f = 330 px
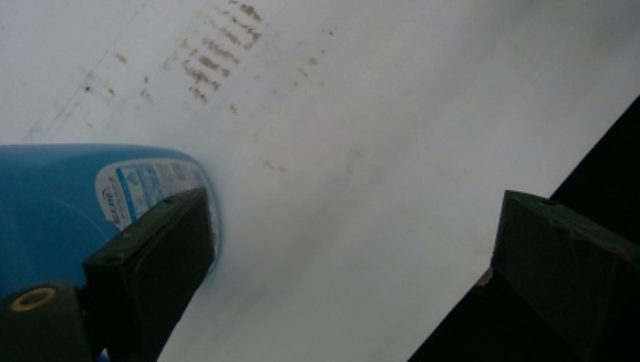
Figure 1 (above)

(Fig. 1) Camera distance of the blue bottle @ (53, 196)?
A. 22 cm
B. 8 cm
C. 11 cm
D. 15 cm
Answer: C.
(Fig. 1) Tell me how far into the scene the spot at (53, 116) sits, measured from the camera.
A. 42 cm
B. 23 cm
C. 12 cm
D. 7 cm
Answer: B.
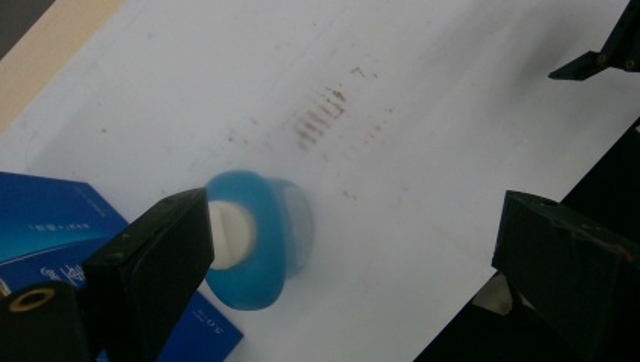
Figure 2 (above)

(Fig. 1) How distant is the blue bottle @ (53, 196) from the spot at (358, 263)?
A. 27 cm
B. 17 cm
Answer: B.
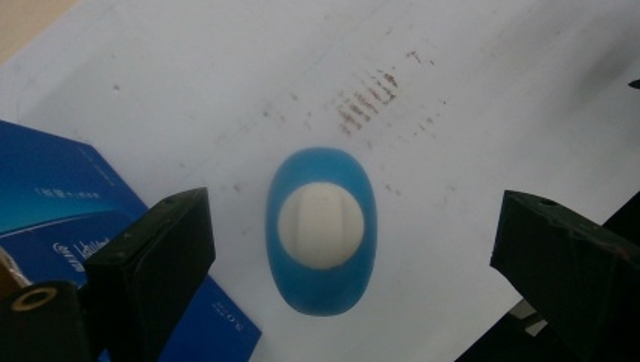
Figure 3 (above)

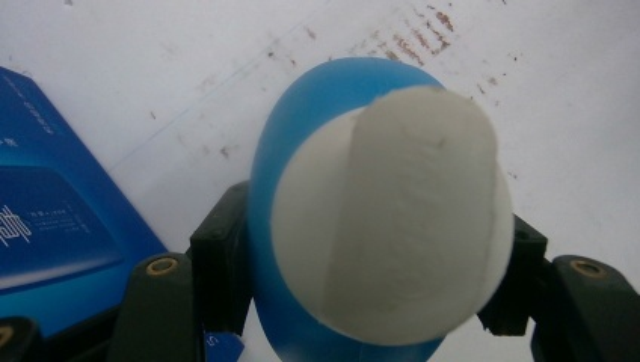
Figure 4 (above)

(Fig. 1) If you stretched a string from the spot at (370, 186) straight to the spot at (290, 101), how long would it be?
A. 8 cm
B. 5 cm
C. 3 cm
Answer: A.
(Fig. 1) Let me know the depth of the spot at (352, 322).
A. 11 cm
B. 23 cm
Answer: B.
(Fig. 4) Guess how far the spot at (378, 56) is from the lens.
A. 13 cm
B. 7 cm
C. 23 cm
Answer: C.
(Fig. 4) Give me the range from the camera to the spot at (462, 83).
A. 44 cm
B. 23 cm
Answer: B.
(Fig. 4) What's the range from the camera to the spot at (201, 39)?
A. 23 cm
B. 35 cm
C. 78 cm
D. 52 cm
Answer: A.
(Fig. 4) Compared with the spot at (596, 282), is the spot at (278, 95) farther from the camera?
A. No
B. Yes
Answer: B.
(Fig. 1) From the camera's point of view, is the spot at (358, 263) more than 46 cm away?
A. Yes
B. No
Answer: B.
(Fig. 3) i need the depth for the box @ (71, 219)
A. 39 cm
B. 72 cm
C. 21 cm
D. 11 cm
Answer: C.
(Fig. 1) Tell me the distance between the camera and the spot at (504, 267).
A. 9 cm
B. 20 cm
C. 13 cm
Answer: A.
